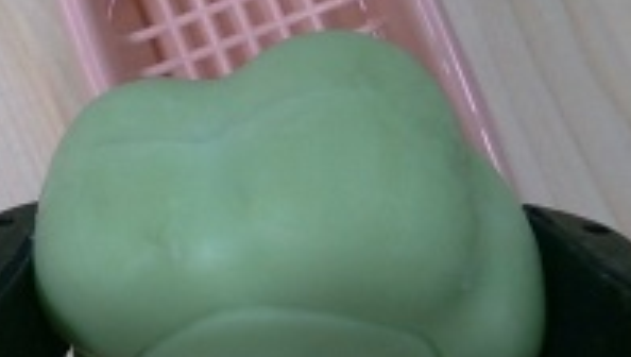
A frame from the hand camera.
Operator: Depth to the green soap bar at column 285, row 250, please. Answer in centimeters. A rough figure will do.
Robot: 7 cm
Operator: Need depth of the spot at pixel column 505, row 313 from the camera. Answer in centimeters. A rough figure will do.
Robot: 8 cm
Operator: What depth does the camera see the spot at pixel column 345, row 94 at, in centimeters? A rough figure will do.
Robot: 7 cm
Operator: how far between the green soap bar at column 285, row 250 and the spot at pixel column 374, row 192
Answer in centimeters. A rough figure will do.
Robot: 1 cm
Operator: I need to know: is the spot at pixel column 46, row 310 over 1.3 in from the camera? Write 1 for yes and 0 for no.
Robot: 1
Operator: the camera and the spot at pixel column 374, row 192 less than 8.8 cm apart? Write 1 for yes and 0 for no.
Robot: 1
